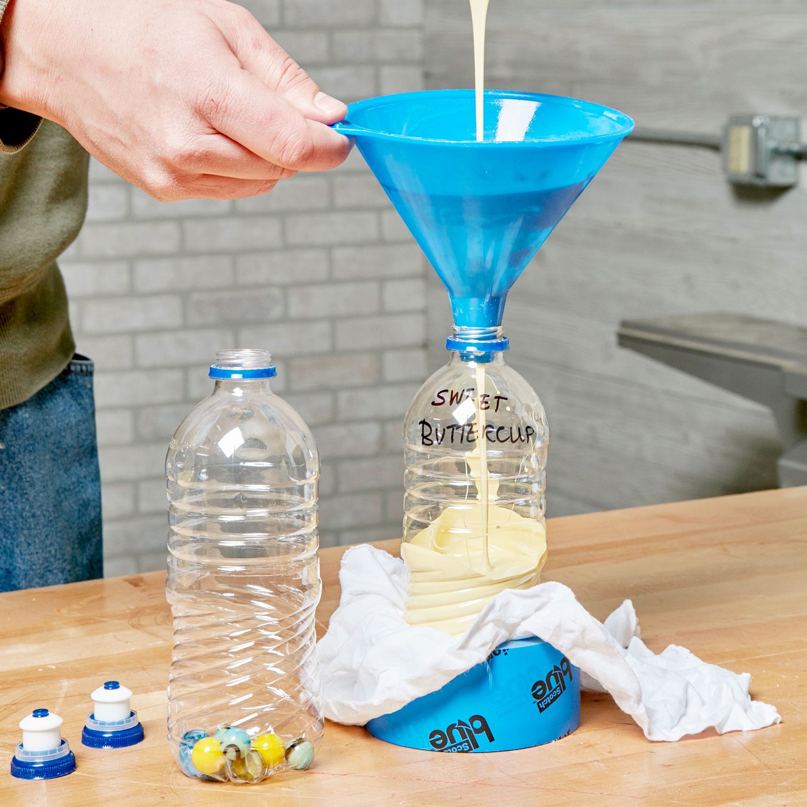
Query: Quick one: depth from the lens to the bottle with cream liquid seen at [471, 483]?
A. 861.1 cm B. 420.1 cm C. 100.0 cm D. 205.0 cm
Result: C
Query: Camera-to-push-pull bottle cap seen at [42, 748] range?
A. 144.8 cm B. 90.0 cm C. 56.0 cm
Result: B
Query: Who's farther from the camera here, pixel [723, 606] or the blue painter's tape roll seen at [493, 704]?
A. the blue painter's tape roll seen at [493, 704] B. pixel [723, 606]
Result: B
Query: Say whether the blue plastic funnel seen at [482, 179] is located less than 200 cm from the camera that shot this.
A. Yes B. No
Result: A
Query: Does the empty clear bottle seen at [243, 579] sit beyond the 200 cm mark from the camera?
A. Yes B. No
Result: B
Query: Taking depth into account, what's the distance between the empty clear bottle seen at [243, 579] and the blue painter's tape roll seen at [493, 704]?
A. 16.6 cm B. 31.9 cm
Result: A
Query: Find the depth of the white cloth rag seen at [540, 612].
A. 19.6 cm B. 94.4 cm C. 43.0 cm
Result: B
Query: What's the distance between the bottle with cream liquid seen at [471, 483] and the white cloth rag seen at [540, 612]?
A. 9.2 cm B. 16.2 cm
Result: A
